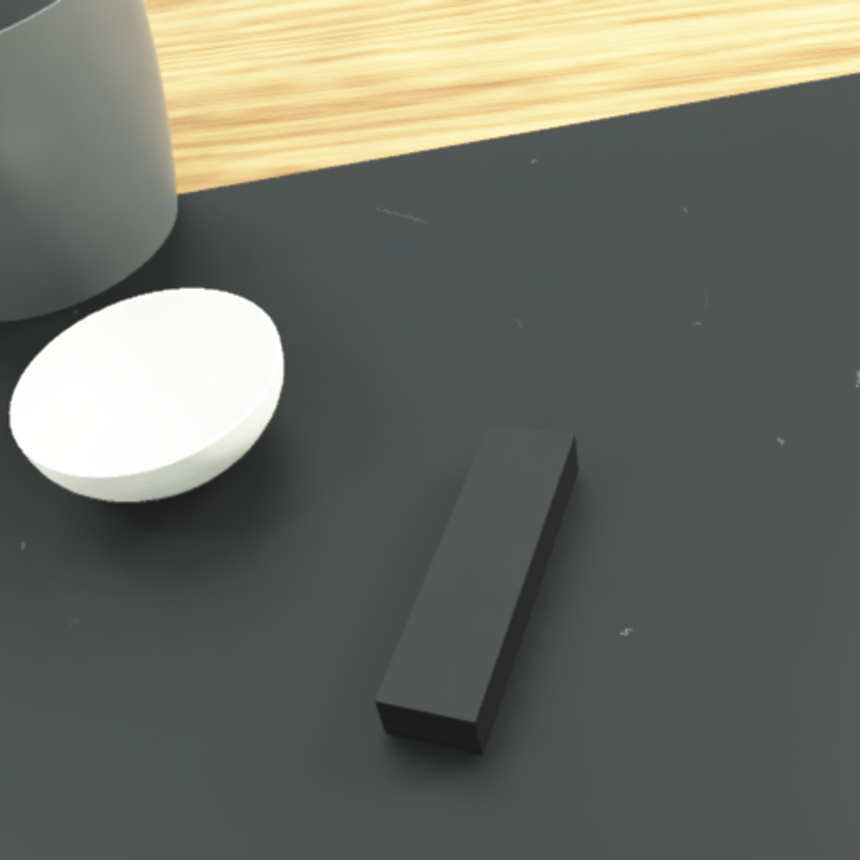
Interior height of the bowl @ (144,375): 0.03 meters
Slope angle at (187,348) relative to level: 47°
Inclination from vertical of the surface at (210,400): 90°
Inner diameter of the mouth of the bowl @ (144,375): 0.08 meters
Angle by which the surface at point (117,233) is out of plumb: 11°
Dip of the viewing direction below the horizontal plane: 43°
